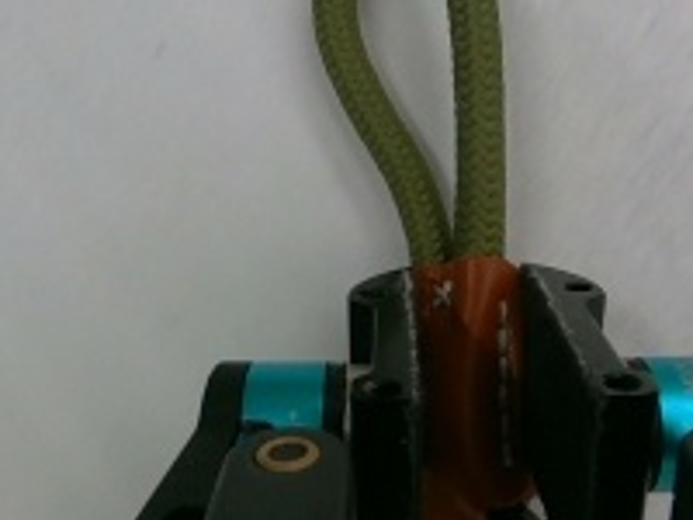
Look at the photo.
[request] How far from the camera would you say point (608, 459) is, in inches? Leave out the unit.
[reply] 2.9
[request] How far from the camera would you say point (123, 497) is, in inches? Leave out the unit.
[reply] 5.2
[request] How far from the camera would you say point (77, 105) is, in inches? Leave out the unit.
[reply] 6.0
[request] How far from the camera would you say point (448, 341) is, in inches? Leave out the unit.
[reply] 4.0
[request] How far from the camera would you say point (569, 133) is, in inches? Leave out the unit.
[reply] 5.0
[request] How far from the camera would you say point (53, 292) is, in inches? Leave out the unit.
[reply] 5.6
